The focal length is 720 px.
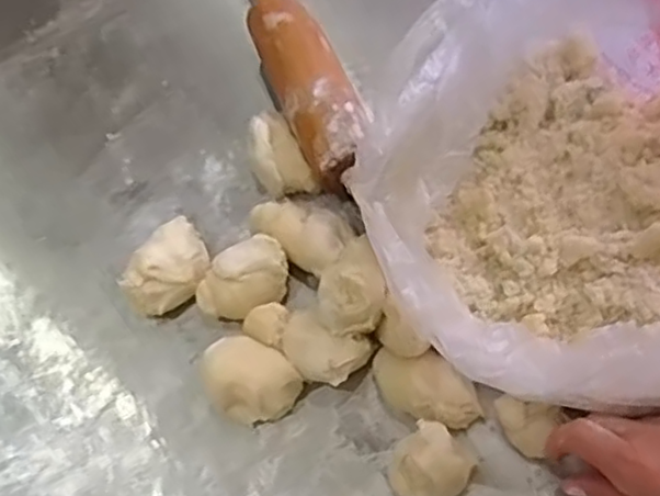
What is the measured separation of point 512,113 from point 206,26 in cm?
28.6

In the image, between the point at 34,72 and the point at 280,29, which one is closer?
the point at 280,29

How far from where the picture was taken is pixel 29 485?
0.520 metres

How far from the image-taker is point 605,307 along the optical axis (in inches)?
17.32

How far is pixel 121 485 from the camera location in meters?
0.507

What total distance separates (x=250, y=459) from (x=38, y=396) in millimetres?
155

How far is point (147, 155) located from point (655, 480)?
1.506 feet

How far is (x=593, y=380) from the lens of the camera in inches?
14.38

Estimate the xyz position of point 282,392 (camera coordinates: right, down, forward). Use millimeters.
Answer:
(-29, 95, 484)

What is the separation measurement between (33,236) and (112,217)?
0.189 ft

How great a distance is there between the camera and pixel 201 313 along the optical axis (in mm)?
544

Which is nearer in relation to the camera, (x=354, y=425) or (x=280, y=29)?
(x=354, y=425)

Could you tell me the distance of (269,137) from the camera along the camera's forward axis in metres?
0.570

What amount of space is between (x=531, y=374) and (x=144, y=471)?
0.275 meters

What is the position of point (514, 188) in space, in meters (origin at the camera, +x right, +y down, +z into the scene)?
(0.131, -0.043, 0.507)

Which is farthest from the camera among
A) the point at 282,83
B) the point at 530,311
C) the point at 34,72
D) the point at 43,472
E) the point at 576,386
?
the point at 34,72

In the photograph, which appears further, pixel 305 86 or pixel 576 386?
pixel 305 86

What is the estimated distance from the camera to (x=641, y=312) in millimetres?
425

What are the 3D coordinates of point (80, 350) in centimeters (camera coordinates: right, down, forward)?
(-16.8, 7.5, 56.1)

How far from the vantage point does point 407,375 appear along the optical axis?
46.2 cm

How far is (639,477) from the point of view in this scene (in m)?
0.363

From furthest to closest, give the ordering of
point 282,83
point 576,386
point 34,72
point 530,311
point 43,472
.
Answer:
point 34,72 → point 282,83 → point 43,472 → point 530,311 → point 576,386

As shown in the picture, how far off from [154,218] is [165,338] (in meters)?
0.100
